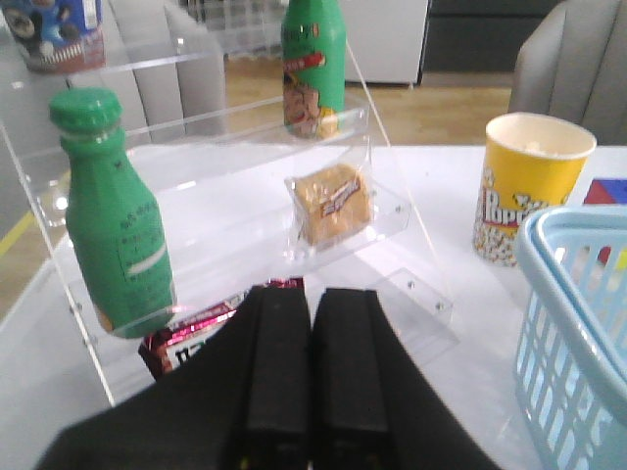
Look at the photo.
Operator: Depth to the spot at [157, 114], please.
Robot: about 148.3 cm
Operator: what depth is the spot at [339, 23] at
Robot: about 46.5 cm
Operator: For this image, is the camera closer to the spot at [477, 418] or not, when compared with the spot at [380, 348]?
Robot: no
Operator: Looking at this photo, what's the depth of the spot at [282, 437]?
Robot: about 7.1 cm
